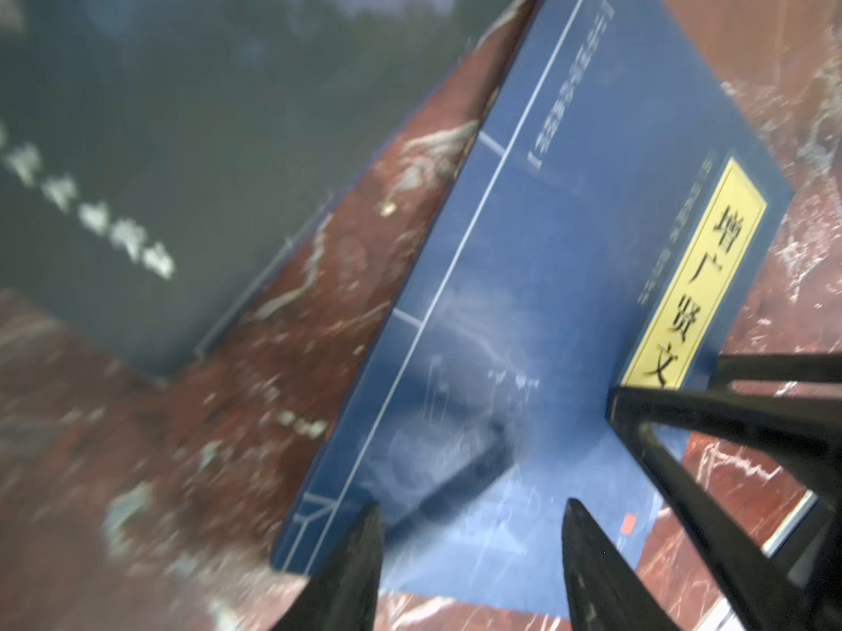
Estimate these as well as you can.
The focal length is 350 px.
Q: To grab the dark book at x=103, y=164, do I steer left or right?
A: left
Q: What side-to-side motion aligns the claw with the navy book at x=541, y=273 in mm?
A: right 22
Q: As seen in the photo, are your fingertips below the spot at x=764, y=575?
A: no
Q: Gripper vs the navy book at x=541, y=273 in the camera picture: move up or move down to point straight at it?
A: up
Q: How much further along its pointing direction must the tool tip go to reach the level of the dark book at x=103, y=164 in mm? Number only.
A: 15
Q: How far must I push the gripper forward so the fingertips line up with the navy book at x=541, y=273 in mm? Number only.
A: 41
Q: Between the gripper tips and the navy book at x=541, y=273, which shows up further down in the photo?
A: the gripper tips
